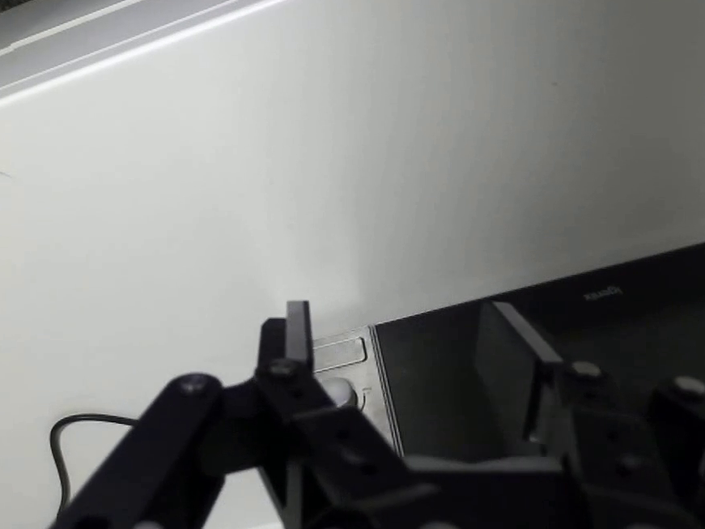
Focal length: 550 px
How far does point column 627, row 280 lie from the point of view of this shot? 459 millimeters.
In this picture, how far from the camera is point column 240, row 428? 113 millimeters.
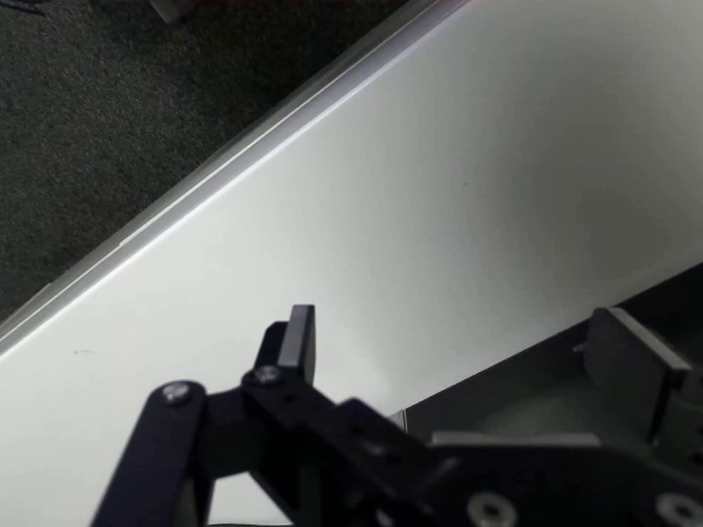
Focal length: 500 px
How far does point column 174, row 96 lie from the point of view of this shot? 1272 millimeters.
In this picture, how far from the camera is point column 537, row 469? 82 millimeters.
